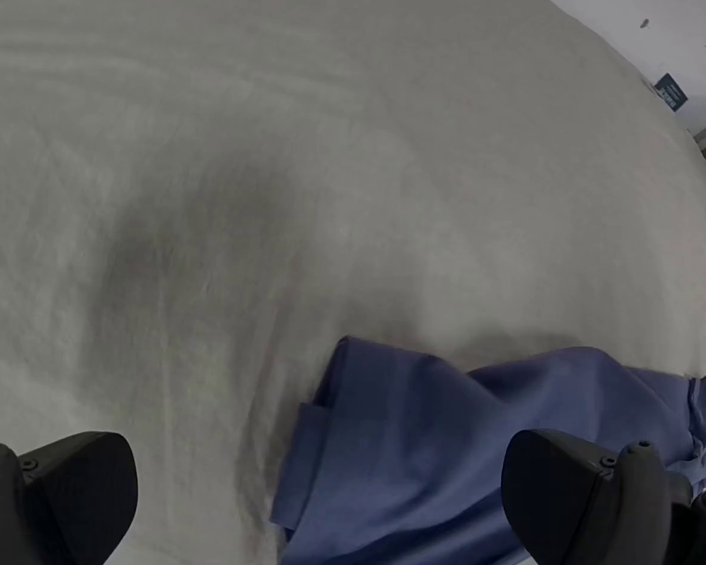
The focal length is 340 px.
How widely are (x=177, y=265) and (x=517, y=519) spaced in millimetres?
158

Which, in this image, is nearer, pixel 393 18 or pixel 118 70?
pixel 118 70

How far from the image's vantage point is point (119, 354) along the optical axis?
11.9cm

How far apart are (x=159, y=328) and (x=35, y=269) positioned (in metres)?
0.073

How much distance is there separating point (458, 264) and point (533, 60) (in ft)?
1.201

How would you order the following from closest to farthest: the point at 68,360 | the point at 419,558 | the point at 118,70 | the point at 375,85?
the point at 68,360 → the point at 419,558 → the point at 118,70 → the point at 375,85

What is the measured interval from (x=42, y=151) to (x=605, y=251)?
0.432m

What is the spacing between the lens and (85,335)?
0.379 feet

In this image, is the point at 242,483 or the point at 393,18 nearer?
the point at 242,483

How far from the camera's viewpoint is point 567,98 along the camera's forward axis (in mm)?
340

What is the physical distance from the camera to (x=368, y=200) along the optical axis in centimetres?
18.3

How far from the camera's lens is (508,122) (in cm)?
25.9

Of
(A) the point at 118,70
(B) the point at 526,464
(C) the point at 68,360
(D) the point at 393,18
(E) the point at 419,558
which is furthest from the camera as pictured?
(D) the point at 393,18

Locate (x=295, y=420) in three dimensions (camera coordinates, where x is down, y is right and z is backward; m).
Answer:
(0.060, -0.024, -0.138)

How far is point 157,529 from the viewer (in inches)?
4.06

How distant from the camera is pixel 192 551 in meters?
0.105

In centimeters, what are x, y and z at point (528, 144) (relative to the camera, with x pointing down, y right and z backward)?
(-11.9, 15.7, -26.0)

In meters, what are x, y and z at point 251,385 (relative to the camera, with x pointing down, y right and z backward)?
(0.044, -0.042, -0.136)

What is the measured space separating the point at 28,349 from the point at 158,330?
0.067m

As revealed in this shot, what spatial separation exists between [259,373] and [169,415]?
43mm

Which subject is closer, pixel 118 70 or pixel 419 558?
pixel 419 558

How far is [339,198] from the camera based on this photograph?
177 mm

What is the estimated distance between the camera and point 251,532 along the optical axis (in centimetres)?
11.7
